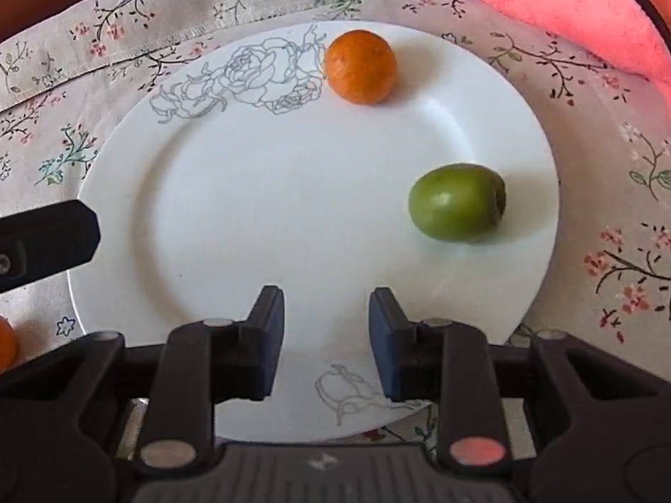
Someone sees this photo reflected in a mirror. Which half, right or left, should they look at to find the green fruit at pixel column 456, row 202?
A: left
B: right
A: left
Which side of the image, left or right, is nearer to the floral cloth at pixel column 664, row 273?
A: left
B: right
B: right
